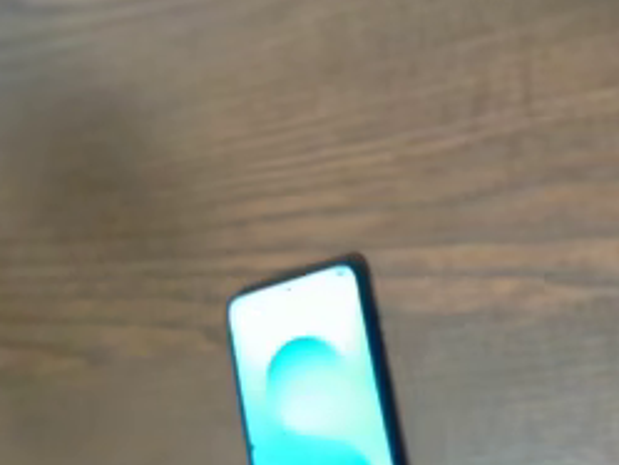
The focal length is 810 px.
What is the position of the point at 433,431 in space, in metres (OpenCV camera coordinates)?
(0.055, 0.088, 0.351)

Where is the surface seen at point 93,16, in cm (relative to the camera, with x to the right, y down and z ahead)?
(-12.9, -13.0, 50.0)

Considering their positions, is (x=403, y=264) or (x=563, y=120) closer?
(x=563, y=120)

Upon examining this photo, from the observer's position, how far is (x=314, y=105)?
0.411 m

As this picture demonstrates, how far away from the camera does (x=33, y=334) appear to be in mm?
478

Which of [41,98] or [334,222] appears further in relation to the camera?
[41,98]

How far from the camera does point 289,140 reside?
41.5cm

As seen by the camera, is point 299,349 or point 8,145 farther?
point 8,145

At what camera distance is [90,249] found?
1.537ft

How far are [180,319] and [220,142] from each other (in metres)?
0.096

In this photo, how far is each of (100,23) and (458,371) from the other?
11.93 inches

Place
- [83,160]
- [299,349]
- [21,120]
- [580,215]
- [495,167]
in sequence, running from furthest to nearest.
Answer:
1. [21,120]
2. [83,160]
3. [299,349]
4. [495,167]
5. [580,215]

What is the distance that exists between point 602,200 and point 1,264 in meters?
0.353

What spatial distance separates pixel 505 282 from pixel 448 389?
2.11 inches

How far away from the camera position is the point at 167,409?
423 mm

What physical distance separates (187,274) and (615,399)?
22.4cm

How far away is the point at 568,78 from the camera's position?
13.73 inches

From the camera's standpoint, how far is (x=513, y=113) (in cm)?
35.9

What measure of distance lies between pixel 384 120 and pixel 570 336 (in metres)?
0.136

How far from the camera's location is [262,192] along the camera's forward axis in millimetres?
418

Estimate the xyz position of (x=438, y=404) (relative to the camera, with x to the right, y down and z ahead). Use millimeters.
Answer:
(58, 76, 352)

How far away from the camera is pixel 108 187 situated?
0.470 meters

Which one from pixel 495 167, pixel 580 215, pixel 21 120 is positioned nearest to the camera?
pixel 580 215
